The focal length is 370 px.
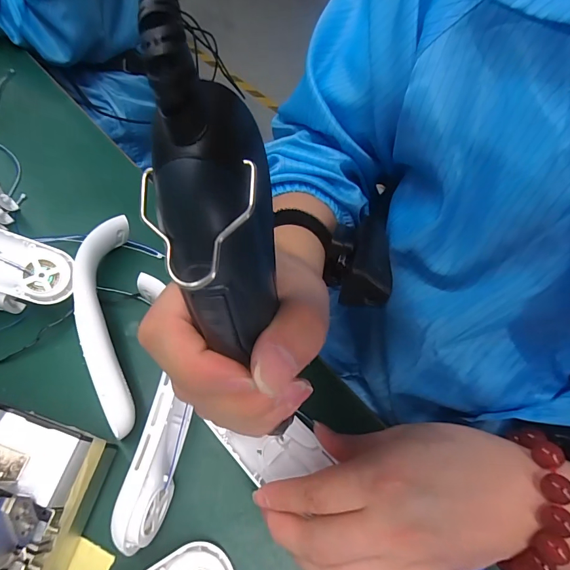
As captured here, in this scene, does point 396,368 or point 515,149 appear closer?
point 515,149

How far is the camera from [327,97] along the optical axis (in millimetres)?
290

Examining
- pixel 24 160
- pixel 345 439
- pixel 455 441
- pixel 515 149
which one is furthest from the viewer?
pixel 24 160

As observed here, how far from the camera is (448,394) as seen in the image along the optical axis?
27.3cm

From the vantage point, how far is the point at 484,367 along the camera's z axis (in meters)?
0.25

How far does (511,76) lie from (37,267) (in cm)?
35.4

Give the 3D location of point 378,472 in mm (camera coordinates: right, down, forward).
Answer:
(48, 102, 217)

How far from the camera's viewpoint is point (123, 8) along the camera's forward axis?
2.031 ft

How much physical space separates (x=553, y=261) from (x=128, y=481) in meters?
0.28

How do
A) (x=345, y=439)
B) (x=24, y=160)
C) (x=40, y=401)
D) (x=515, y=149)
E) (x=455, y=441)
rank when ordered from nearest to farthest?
(x=515, y=149) → (x=455, y=441) → (x=345, y=439) → (x=40, y=401) → (x=24, y=160)

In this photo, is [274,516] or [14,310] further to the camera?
[14,310]

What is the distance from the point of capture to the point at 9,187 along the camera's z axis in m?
0.41

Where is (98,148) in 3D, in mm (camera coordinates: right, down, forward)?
(-233, -170, 430)

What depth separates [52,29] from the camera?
0.51 m

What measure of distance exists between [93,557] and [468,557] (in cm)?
23.9

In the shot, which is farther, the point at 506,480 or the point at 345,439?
the point at 345,439

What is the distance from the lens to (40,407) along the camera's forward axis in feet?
0.97

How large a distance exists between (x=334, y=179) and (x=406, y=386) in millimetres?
165

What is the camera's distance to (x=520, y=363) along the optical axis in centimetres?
24.3

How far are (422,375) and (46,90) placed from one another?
0.62 meters

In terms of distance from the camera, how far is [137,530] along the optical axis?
23.8 centimetres

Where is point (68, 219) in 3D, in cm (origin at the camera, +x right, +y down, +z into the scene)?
(-24.9, -7.6, 39.5)
